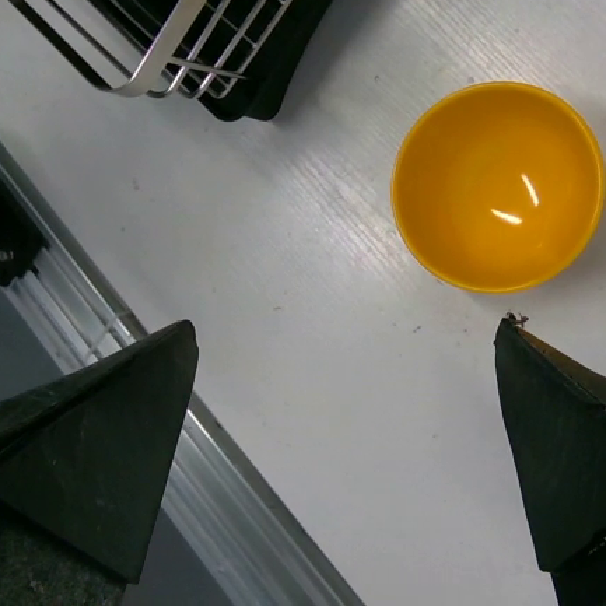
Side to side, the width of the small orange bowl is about 11.1 centimeters.
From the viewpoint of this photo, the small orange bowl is 32.5 centimeters away.
